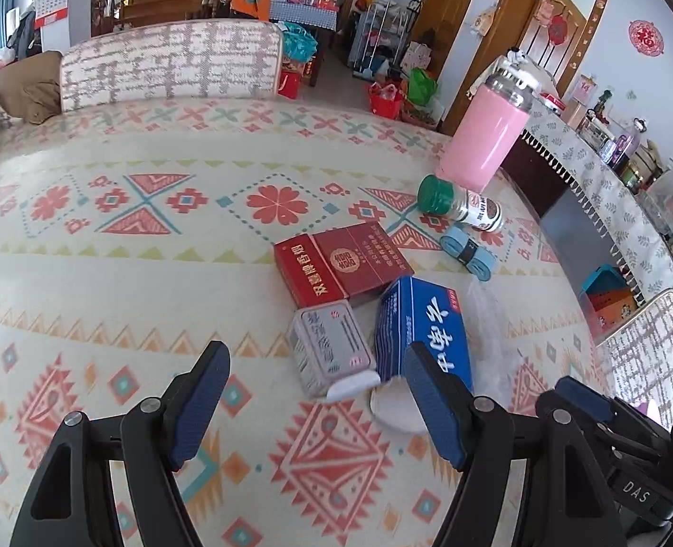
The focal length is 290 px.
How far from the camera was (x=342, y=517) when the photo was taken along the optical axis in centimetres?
12.6

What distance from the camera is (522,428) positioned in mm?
65

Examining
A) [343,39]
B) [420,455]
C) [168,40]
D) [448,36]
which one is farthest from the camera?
[343,39]

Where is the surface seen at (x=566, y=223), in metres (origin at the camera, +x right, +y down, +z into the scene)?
(1.367, -0.283, 1.313)

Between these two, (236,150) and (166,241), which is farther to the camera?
(236,150)

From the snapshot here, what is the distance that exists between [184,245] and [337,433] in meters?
0.173

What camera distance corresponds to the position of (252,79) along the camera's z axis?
37.0 cm

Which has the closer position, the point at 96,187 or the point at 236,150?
the point at 96,187

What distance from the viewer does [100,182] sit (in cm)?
21.5

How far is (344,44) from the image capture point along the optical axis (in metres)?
3.103

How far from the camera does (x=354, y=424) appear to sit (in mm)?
163

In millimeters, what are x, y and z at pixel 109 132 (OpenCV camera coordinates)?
(-295, -186, 263)

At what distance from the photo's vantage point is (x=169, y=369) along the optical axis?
151mm

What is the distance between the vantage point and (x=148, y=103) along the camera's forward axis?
318mm

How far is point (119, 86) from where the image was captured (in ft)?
0.983

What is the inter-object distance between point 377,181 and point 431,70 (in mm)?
3292

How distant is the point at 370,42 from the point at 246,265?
3764 millimetres

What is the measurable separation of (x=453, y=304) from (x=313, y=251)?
0.340ft

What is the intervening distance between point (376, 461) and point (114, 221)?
0.896 feet

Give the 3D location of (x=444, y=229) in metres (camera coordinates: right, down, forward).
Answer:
(0.116, -0.046, 0.295)

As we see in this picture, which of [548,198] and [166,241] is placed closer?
[166,241]

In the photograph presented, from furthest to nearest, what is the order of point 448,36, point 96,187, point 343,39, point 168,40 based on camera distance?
point 343,39, point 448,36, point 168,40, point 96,187

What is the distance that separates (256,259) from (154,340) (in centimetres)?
9.6
